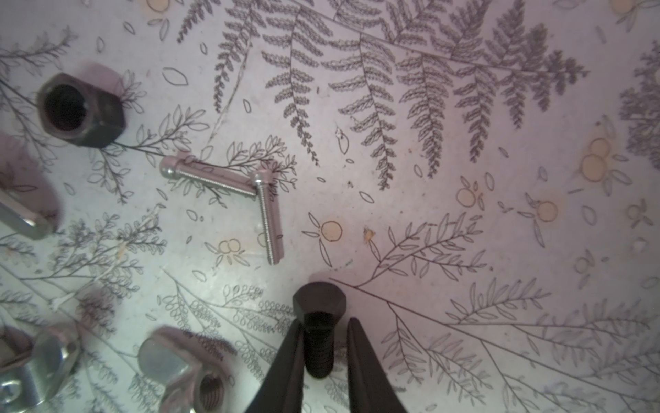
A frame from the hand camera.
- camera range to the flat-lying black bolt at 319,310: 86 mm
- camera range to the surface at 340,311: 89 mm
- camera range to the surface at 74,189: 95 mm
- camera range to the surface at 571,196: 96 mm
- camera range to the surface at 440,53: 91 mm
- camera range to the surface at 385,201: 96 mm
